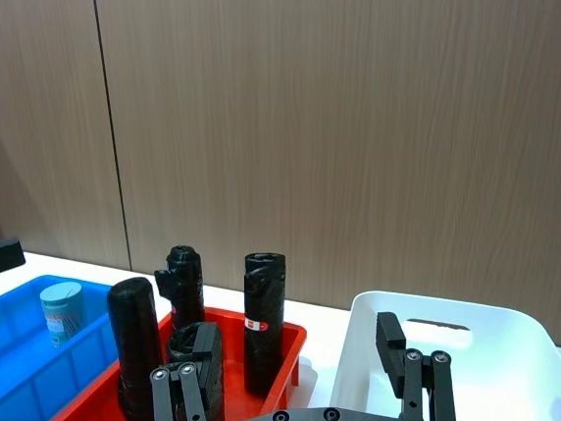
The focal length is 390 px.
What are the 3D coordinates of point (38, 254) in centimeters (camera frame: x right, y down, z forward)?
(-51.0, 9.3, 82.1)

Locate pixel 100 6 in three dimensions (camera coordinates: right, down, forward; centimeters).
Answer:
(-28.0, -31.8, 60.1)

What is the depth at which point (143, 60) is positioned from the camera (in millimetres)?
611

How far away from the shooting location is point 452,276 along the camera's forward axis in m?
0.551

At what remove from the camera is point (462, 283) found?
0.549 meters

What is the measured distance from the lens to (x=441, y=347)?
0.446m

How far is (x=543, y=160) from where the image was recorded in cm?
46.6

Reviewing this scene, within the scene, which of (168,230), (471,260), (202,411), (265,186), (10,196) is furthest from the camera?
(10,196)

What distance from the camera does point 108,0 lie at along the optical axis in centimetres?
59.4

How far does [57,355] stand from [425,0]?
0.583m

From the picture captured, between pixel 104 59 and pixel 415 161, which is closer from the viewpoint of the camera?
pixel 415 161

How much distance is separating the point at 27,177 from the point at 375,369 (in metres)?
0.725

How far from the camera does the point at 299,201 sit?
1.953 feet

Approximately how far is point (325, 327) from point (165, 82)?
454 mm

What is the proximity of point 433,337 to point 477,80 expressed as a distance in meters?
0.314

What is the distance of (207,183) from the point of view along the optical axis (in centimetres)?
63.9

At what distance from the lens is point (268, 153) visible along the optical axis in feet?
1.931

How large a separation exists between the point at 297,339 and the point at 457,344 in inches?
7.29

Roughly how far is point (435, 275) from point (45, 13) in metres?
0.745

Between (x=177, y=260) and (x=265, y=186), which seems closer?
(x=177, y=260)

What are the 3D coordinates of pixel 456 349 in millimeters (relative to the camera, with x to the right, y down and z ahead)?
(204, 162, 441)

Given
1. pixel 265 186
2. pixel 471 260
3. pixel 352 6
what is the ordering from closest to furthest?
pixel 352 6
pixel 471 260
pixel 265 186

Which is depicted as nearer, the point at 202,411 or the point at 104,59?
the point at 202,411
